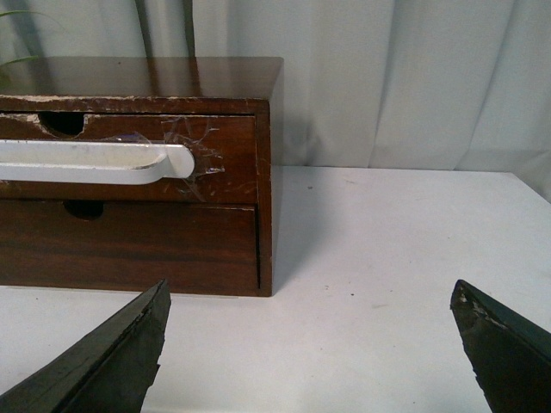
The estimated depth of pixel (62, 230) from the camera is 335 mm.
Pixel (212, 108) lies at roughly 268 mm from the camera.
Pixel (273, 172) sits 311 mm from the camera.
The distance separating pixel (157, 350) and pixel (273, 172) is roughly 232 mm.
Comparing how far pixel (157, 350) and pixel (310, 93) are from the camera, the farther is pixel (310, 93).
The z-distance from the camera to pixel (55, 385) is 63 mm.
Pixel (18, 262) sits 367 mm from the camera.
